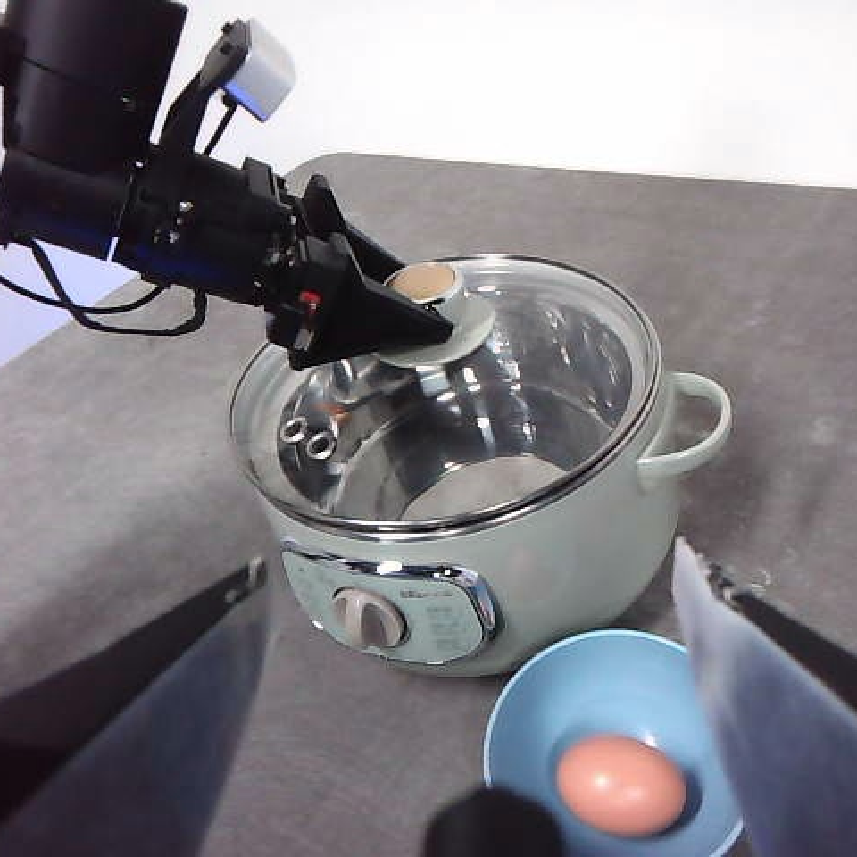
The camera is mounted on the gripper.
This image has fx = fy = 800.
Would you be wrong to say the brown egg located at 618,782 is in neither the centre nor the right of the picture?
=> yes
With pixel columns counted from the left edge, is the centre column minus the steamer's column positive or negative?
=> negative
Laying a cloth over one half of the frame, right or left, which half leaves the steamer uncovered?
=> left
